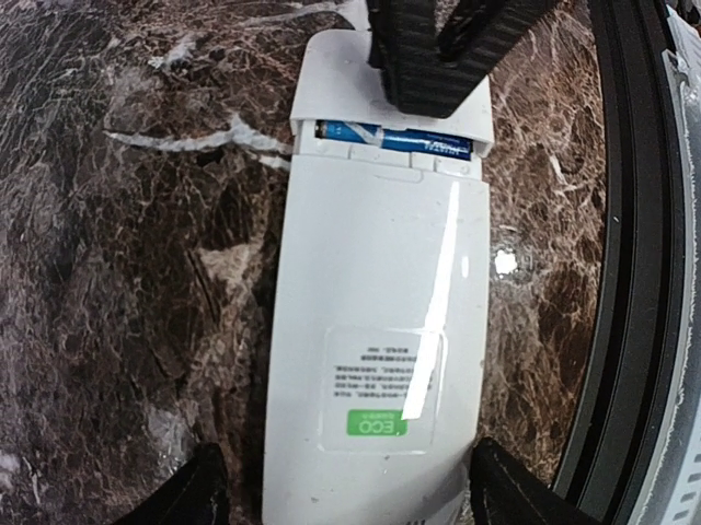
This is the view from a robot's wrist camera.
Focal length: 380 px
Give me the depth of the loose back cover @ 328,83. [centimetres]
Somewhere near 9.6 cm.
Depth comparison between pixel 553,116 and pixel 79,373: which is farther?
Pixel 553,116, I'd say.
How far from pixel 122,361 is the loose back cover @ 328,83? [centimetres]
Best guess: 10.0 cm.
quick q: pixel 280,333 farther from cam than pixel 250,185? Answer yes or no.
No
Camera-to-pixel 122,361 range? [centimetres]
Somewhere near 9.6 cm.
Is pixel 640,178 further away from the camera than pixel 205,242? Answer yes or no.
Yes
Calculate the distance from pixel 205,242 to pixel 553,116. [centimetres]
13.3 cm
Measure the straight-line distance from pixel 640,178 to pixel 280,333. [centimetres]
roughly 15.8 cm
